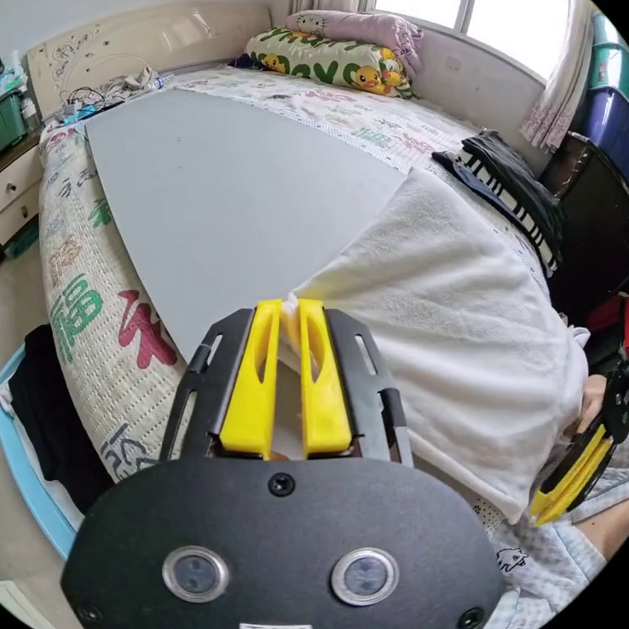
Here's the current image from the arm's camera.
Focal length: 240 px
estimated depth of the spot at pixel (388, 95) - 1.195 m
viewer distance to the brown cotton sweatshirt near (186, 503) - not found
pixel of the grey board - (216, 195)
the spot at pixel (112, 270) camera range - 0.282 m
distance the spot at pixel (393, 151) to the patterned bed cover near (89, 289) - 0.814 m
